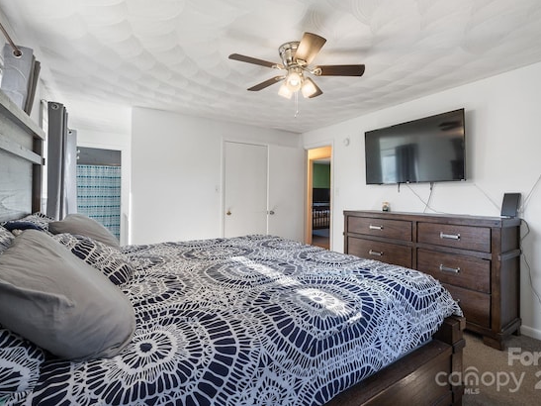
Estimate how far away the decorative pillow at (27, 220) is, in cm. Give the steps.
Edge pixels: (2, 222), (52, 221)
Actual size ≈ 25.5 cm
Size in pixels = sqrt((52 - 2)^2 + (222 - 221)^2) = 50 px
Focal length ≈ 270 px
Distance = focal length * actual size / size in pixels = 270 * 25.5 / 50 = 137.7 cm
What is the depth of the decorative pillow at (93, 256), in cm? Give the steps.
Edge pixels: (59, 234), (126, 283)
Actual size ≈ 40.2 cm
Size in pixels = sqrt((126 - 59)^2 + (283 - 234)^2) = 83 px
Distance = focal length * actual size / size in pixels = 270 * 40.2 / 83 = 130.8 cm
